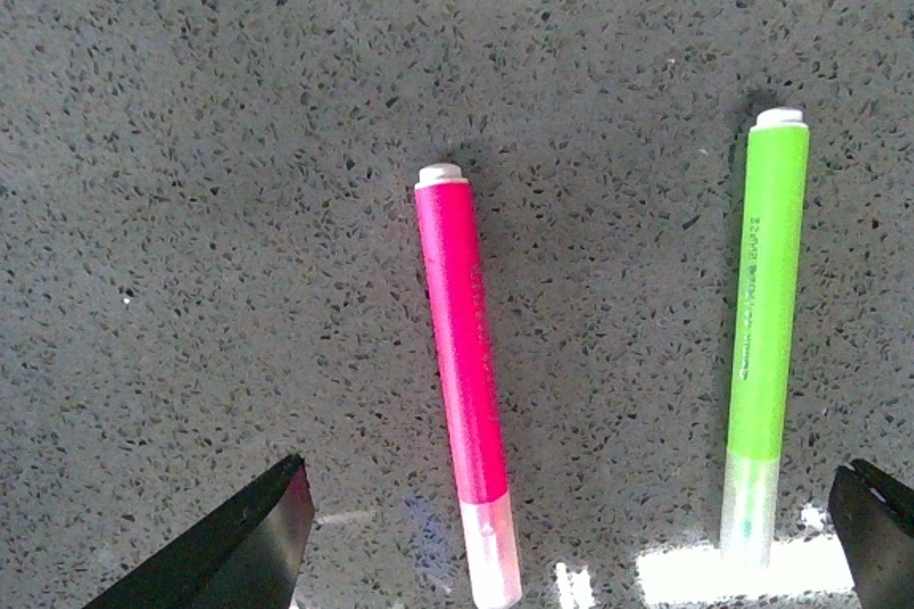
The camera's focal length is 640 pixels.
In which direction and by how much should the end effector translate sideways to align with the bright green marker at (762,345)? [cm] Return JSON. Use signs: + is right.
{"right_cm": 6.1}
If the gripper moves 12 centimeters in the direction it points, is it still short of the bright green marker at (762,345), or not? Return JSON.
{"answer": false}
